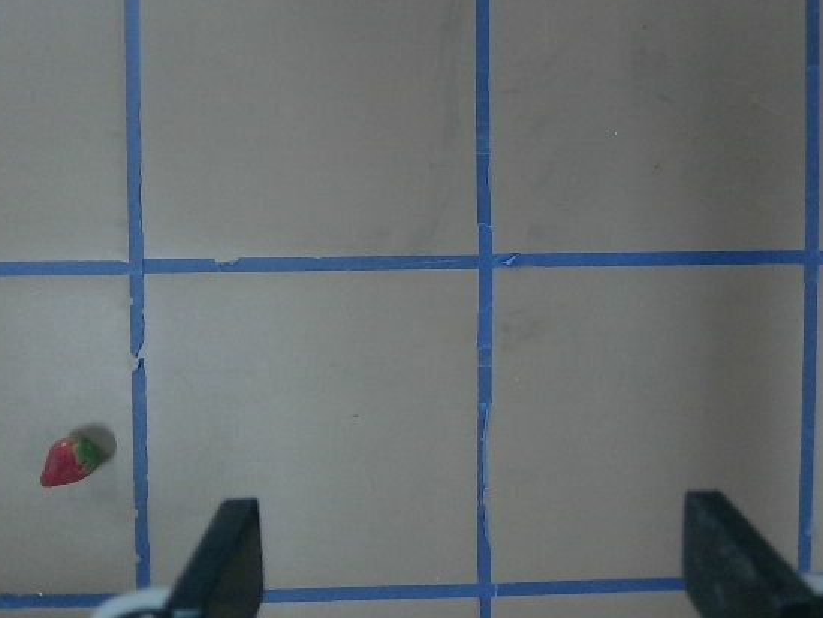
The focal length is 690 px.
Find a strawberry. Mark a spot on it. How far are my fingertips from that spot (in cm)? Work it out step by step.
Where the fingertips would meet: pixel (467, 511), depth ≈ 16.0 cm
Strawberry: pixel (75, 454), depth ≈ 46.8 cm
Forward = object depth − fingertip depth = 46.8 − 16.0 = 30.8 cm
Right of the fingertips ≈ -24.2 cm
Down from the fingertips ≈ 7.2 cm
Distance = √(forward² + right² + down²) = √(30.8² + (-24.2)² + 7.2²) = 39.8 cm
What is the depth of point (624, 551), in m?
0.506
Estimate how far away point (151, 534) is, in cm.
49.0
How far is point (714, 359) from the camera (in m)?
0.503
